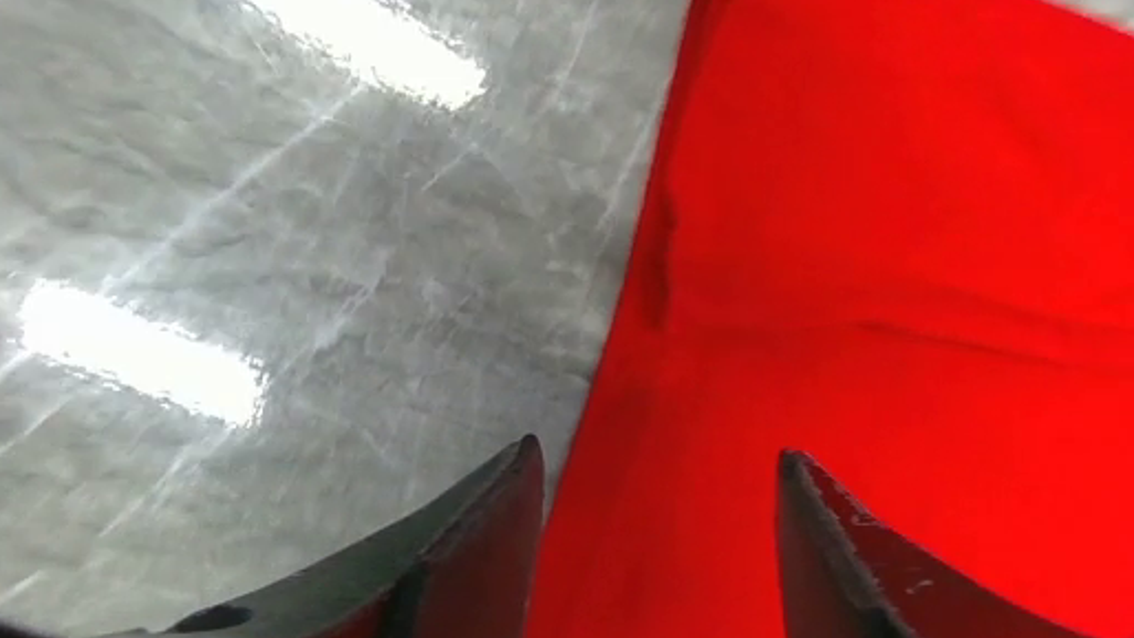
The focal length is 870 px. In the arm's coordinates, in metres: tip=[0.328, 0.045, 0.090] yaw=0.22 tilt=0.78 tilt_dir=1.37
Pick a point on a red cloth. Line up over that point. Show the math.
Red cloth: pixel (1060, 281)
Spot straight below the gripper: (561, 382)
Error right in the image ≈ 0.150 m
Error up in the image ≈ 0.023 m
Image right, in the arm's axes = (cos(yaw), sin(yaw)) = (cos(0.22), sin(0.22)) = (0.976, 0.218)
Image up, in the arm's axes = (-sin(yaw), cos(yaw)) = (-0.218, 0.976)
Move = error right × image right + error up × image up = 0.150 × (0.976, 0.218) + 0.023 × (-0.218, 0.976) = (0.141, 0.055) m
Goal = tip + move = (0.328, 0.045) + (0.141, 0.055) = (0.469, 0.100) m
Length of the move = √(0.141² + 0.055²) = 0.151 m
Lined up to begin with (within 0.02 m)? 0.151 ≥ 0.02, so no
